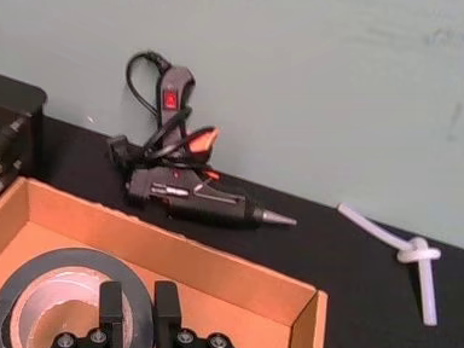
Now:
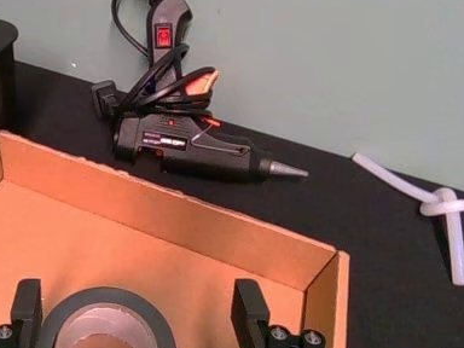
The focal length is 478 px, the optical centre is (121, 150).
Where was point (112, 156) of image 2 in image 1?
[124, 202]
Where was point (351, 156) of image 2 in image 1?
[336, 207]
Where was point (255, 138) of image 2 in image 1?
[250, 188]
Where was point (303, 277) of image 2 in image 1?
[290, 313]
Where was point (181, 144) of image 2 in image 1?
[185, 194]
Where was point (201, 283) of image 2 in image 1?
[200, 316]
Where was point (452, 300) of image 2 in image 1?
[422, 338]
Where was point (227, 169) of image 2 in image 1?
[225, 216]
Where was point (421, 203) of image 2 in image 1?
[397, 251]
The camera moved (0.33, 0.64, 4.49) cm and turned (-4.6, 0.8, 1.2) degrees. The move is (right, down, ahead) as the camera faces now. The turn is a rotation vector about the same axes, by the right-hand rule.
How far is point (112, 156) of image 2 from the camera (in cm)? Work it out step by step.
Match in image 1: (124, 202)
Lens distortion: small
Without the rotation = (124, 202) rotated by (4.6, -0.8, -1.2) degrees = (118, 163)
Disparity in y = 163 - 156 = 7 px, too small to triangulate
Depth ≈ 32.3 cm
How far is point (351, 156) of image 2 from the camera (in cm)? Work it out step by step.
Match in image 1: (336, 207)
Lens distortion: small
Without the rotation = (336, 207) rotated by (4.6, -0.8, -1.2) degrees = (328, 164)
Disparity in x = 328 - 351 = -23 px
Pixels from centre = 328 - 121 = 207 px
Depth = (focal length * move right - pixels from centre * move ahead) / disparity = (478 * 0.33 - 207 * 4.49) / (-23) = (157.74 - 929.43) / (-23) = -771.69 / (-23) = 33.6 cm
